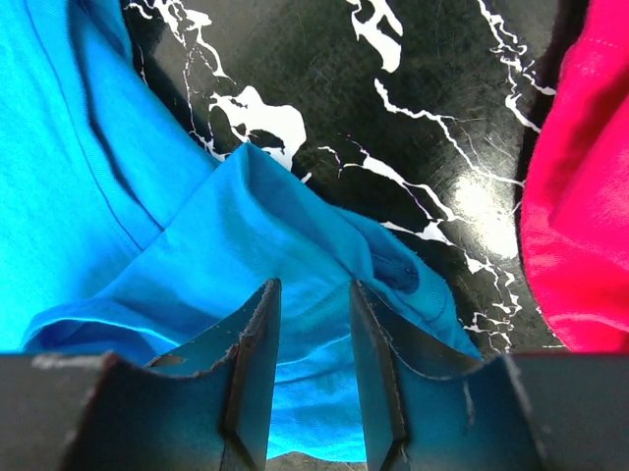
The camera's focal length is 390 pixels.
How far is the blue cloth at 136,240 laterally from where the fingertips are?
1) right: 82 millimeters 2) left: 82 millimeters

2) left: 82 millimeters

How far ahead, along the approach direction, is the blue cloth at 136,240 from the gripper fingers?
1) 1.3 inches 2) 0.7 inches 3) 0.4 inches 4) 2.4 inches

1) 1.3 inches

